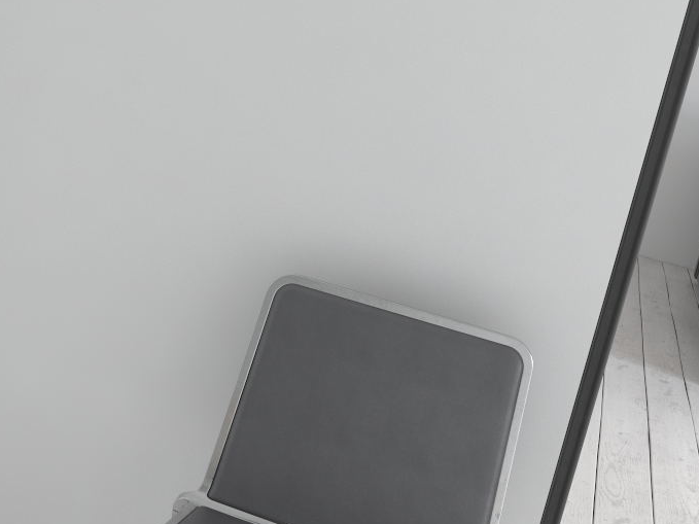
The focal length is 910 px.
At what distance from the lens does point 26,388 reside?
1.73m

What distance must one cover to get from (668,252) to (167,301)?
17.0 feet

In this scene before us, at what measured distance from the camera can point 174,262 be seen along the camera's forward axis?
159 centimetres

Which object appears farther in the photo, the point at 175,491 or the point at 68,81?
the point at 175,491

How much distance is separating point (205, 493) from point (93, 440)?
0.37 meters

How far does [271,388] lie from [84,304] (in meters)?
0.44

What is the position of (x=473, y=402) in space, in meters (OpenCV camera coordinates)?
(0.18, 0.20, 1.33)

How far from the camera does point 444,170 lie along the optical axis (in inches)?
55.8

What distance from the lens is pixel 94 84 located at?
156 cm

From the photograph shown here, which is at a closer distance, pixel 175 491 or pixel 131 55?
pixel 131 55

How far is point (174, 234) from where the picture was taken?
5.17 feet

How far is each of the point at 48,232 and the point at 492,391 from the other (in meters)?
0.84

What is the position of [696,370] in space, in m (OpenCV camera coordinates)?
(1.55, 0.48, 4.00)

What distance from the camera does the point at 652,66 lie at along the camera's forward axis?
1.30m

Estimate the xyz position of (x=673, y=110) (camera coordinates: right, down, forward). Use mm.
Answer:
(528, -246, 1447)

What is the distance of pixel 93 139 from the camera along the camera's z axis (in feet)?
5.20

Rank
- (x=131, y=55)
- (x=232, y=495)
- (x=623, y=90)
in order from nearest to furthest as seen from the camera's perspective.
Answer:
(x=623, y=90)
(x=232, y=495)
(x=131, y=55)

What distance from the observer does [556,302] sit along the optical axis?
141 centimetres

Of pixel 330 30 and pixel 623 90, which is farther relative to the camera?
pixel 330 30

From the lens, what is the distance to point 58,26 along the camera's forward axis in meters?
1.56

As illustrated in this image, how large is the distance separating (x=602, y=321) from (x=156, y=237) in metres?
0.80

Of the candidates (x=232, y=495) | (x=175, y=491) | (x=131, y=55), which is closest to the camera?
(x=232, y=495)

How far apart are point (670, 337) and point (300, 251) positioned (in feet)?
11.0
